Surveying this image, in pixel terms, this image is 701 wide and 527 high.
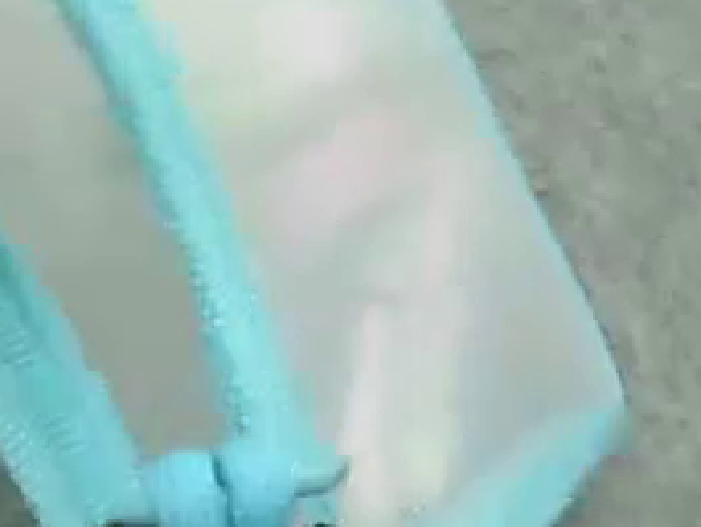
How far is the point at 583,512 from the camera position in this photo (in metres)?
0.30

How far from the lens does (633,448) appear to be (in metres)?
0.32

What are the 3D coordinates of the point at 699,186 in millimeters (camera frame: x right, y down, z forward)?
(110, -24, 381)

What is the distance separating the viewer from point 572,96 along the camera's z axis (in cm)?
37.1

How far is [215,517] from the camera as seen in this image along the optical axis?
4.62 inches

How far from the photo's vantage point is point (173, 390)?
24.4cm

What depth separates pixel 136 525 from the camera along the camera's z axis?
0.401ft

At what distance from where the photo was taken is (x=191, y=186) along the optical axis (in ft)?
0.42

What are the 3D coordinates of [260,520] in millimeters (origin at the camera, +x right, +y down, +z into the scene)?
(-9, 26, 118)

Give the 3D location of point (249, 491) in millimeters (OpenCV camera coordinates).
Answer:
(-10, 23, 118)

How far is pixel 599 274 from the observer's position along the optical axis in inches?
13.45

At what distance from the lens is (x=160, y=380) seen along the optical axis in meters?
0.24
